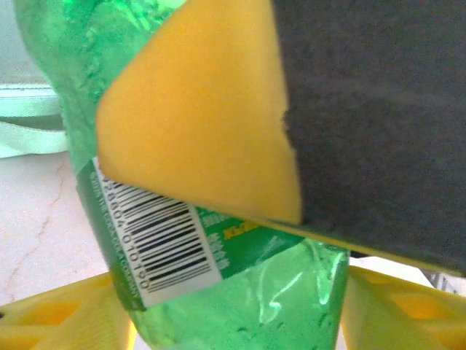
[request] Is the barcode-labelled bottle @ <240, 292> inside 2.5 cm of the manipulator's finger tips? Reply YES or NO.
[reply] NO
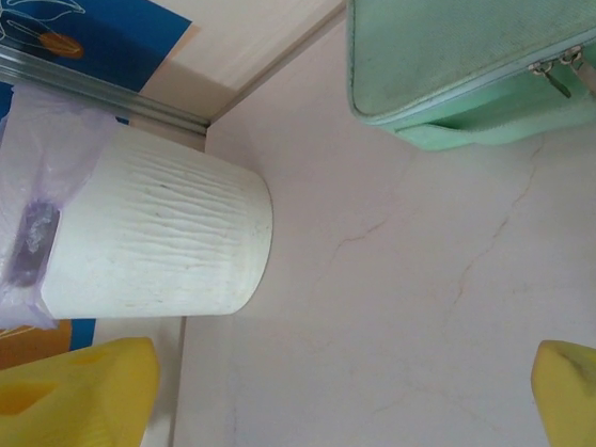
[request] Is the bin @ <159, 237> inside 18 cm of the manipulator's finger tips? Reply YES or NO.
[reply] NO
